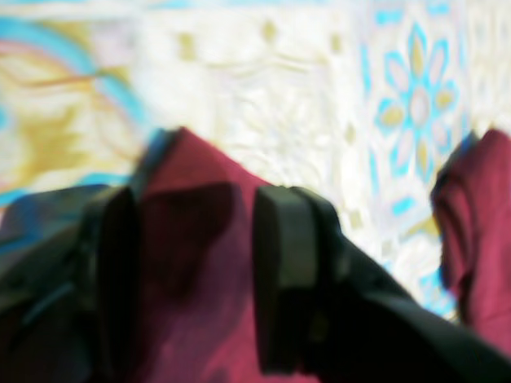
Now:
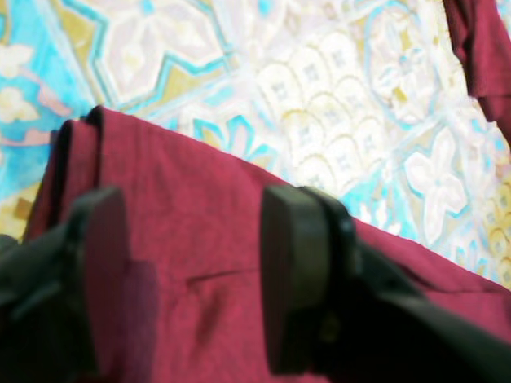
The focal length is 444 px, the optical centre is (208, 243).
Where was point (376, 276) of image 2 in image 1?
on the gripper
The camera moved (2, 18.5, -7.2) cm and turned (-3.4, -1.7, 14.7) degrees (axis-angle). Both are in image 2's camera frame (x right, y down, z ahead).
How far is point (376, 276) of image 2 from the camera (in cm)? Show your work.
In image 1: it moves with the camera, so can't triangulate
Depth: about 8.3 cm
